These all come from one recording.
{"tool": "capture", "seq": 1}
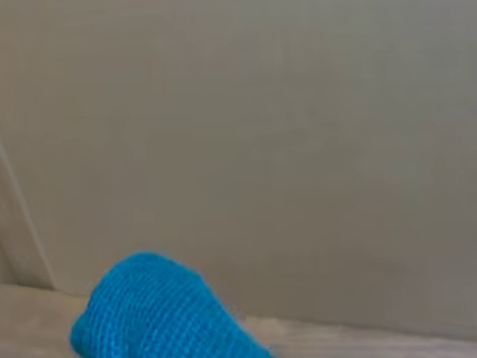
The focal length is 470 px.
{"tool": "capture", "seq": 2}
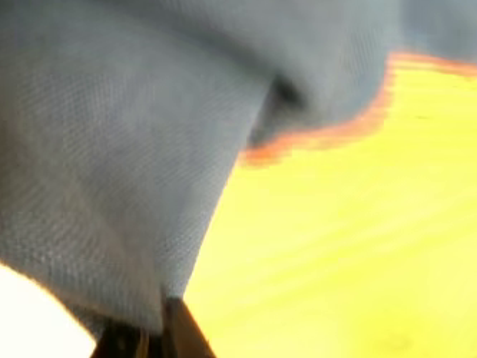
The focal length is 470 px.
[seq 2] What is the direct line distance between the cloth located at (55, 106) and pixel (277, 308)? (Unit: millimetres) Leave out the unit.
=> 147
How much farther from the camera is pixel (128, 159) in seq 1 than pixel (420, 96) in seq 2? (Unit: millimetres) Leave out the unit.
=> 353
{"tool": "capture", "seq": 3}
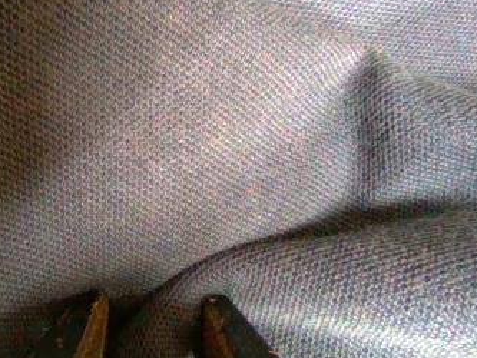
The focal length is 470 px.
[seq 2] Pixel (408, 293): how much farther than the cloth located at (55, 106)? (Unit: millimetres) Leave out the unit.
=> 158
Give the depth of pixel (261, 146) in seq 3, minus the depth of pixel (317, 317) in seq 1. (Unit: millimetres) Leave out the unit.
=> -602
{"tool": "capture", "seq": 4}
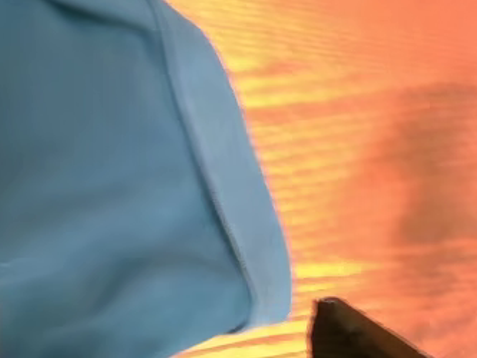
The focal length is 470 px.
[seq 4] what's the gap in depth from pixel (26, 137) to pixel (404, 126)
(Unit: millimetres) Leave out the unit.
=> 156
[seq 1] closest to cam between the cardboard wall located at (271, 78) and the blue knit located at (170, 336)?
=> blue knit
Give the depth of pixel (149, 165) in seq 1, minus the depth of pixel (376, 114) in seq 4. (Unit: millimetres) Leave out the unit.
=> 246
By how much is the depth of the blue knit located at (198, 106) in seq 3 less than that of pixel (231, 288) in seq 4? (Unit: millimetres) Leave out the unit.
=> 175
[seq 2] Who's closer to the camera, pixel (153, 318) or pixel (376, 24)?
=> pixel (153, 318)
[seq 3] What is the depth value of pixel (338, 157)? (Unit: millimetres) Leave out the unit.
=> 103
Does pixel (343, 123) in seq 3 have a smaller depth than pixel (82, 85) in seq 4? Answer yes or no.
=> yes
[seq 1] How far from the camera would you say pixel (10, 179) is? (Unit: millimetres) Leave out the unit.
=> 631
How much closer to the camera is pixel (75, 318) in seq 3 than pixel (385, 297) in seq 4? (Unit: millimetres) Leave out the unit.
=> 254
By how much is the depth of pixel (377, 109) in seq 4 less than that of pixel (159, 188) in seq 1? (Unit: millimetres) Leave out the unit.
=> 263
